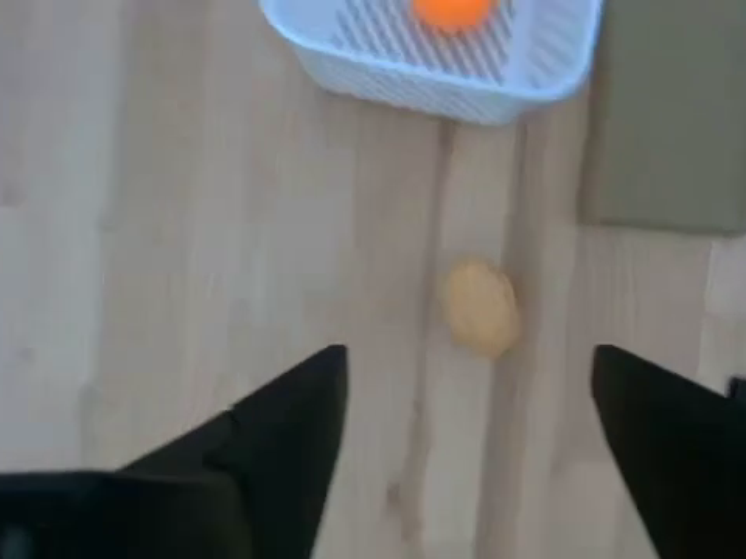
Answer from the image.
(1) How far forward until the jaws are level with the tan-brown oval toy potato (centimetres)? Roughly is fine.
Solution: 17cm
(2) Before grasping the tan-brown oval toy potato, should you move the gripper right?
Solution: yes
